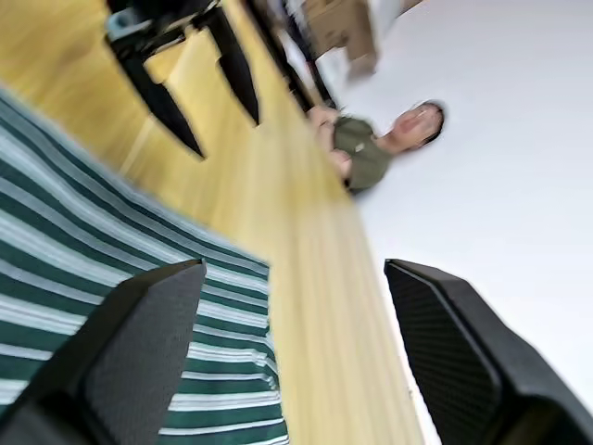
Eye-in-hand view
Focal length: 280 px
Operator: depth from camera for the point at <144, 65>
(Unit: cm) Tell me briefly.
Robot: 18.1 cm, roughly.
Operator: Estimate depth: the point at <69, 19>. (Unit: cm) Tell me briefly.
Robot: About 23.5 cm.
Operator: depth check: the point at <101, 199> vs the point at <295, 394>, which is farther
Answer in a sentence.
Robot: The point at <295, 394> is further.
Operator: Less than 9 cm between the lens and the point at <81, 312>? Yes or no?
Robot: no
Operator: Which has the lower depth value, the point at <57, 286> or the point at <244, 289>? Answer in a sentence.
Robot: The point at <57, 286> is in front.
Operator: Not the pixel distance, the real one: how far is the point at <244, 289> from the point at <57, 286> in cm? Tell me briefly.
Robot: Best guess: 16.1 cm.
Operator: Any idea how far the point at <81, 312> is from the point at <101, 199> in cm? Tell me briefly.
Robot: Around 8.1 cm, point to point.
